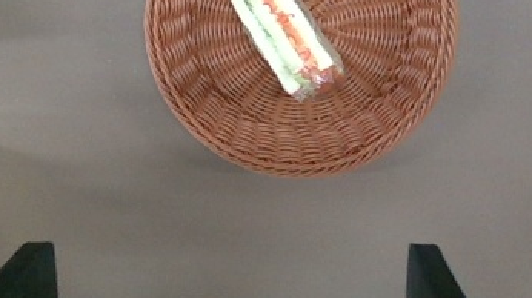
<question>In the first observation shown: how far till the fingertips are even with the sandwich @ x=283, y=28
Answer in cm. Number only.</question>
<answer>36.3</answer>
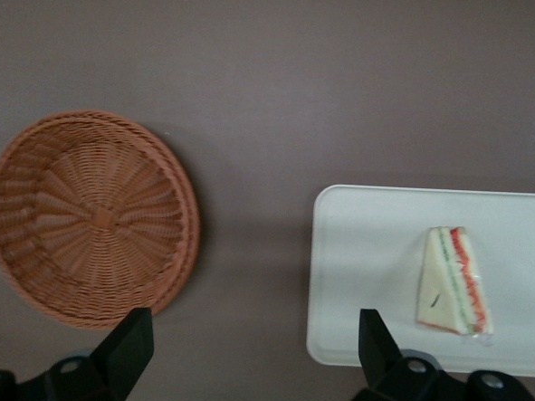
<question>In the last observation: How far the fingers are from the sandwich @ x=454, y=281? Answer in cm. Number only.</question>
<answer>36.4</answer>
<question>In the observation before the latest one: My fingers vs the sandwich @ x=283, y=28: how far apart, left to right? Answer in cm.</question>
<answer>1.7 to the right</answer>
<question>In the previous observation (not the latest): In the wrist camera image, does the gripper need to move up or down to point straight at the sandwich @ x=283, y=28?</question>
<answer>up</answer>
